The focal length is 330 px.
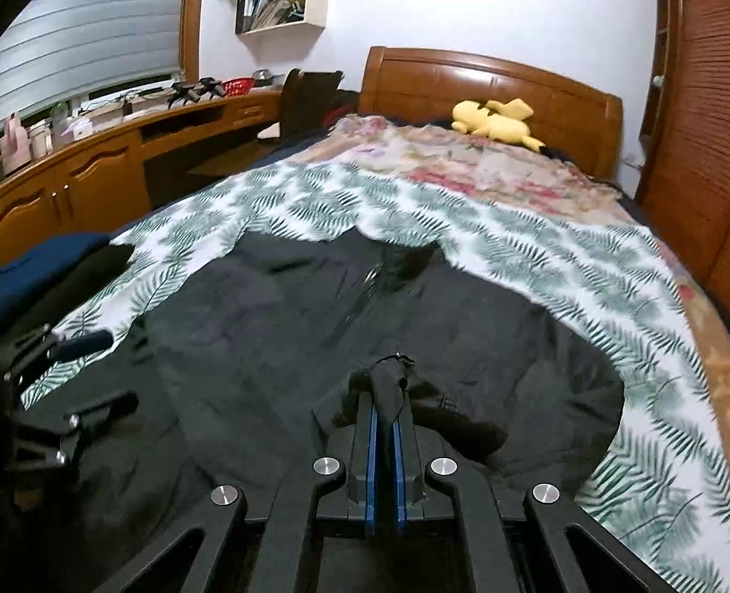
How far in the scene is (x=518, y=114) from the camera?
1.282 metres

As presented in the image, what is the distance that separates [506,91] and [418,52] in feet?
1.639

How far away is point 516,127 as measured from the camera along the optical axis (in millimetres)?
1279

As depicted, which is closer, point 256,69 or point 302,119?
point 302,119

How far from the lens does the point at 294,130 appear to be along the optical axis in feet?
3.997

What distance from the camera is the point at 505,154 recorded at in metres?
1.201

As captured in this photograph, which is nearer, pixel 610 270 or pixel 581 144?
pixel 610 270

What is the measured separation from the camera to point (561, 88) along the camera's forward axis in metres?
1.213

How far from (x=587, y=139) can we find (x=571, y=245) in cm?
114.9

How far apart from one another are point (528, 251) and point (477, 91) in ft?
4.163

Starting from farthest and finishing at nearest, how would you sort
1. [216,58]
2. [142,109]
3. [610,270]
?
[216,58] > [142,109] > [610,270]

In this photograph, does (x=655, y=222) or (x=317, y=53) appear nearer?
(x=655, y=222)

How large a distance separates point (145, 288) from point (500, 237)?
594 mm

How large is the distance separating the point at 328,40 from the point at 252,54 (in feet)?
1.607

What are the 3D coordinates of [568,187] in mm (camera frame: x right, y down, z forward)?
(735, -417, 1031)

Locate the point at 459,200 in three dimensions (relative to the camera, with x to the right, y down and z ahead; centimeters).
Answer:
(21.6, -22.5, 74.5)

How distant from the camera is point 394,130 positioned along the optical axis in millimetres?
1361

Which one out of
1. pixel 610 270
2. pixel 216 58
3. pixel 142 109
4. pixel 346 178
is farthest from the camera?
pixel 216 58

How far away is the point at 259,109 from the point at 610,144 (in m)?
1.752

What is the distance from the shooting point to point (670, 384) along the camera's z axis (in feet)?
0.891

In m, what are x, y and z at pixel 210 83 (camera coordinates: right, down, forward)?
(-0.761, -1.045, 1.278)

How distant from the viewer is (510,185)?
3.055 ft

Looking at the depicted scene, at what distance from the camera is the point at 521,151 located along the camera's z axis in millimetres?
1231
